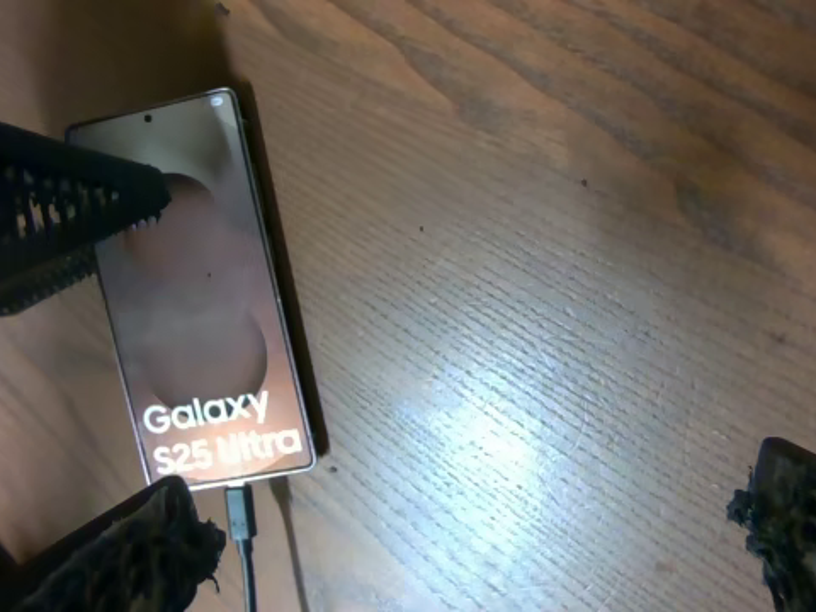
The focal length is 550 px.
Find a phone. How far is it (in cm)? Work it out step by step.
Position in the image: (189, 283)
Edge pixels: (150, 110), (235, 481)
Size in pixels = sqrt((235 - 150)**2 + (481 - 110)**2) = 381 px
Physical size ~ 16.0 cm
Depth = focal length * physical size / size in pixels = 550 * 16.0 / 381 = 23.1 cm
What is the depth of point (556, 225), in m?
0.18
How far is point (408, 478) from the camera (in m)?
0.23
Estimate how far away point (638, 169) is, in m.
0.17
